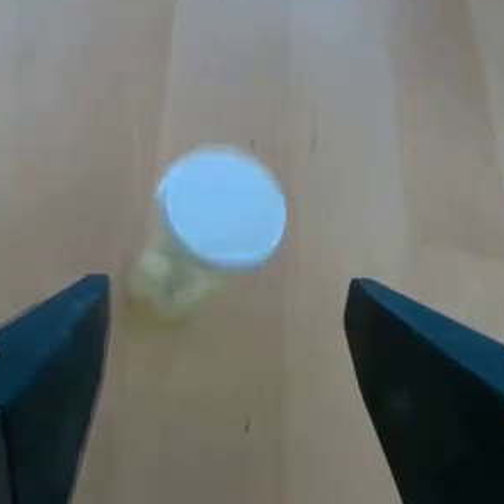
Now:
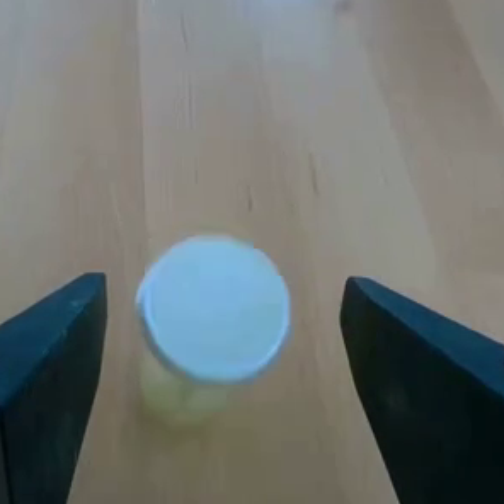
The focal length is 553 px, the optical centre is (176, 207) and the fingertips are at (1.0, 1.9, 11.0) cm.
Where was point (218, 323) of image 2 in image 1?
[225, 220]
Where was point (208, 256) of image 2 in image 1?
[221, 167]
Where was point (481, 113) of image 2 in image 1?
[475, 116]
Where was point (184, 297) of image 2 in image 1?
[200, 195]
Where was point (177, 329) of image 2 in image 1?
[191, 218]
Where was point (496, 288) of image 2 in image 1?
[449, 265]
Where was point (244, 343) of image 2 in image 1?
[244, 240]
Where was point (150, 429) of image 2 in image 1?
[135, 312]
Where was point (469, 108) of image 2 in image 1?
[465, 109]
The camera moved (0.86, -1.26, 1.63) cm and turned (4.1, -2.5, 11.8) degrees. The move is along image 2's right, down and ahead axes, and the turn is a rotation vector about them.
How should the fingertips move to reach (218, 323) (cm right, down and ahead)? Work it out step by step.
Same point in image 1: (225, 220)
Lens distortion: small
With the camera's turn undone = (225, 220) rotated by (-4.1, 2.5, -11.8) degrees = (255, 247)
Shift in y = 247 - 323 = -76 px
Pixels from centre = 247 - 207 = 40 px
Depth = (focal length · move down - pixels from centre · move ahead) / shift = (553 · (-1.26) - 40 · 1.63) / (-76) = (-696.78 - 65.2) / (-76) = -761.98 / (-76) = 10.0 cm
Right of the camera = (x - centre x) · depth / focal length = (218 - 176) · 10.0 / 553 = 0.8 cm
Down from the camera = (y - centre y) · depth / focal length = (323 - 207) · 10.0 / 553 = 2.1 cm
From the fingertips = (right, down, depth) - fingertips = (0.8, 2.1, 10.0) - (1.0, 1.9, 11.0) = (-0.2, 0.2, -1.0) cm
Between the fingers? yes
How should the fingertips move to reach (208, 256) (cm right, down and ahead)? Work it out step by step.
Same point in image 1: (221, 167)
Lens distortion: small
With the camera's turn undone = (221, 167) rotated by (-4.1, 2.5, -11.8) degrees = (240, 195)
Shift in y = 195 - 256 = -61 px
Pixels from centre = 195 - 207 = -12 px
Depth = (focal length · move down - pixels from centre · move ahead) / shift = (553 · (-1.26) - (-12) · 1.63) / (-61) = (-696.78 - (-19.56)) / (-61) = -677.22 / (-61) = 11.1 cm
Right of the camera = (x - centre x) · depth / focal length = (208 - 176) · 11.1 / 553 = 0.6 cm
Down from the camera = (y - centre y) · depth / focal length = (256 - 207) · 11.1 / 553 = 1.0 cm
From the fingertips = (right, down, depth) - fingertips = (0.6, 1.0, 11.1) - (1.0, 1.9, 11.0) = (-0.4, -0.9, 0.1) cm
Between the fingers? yes
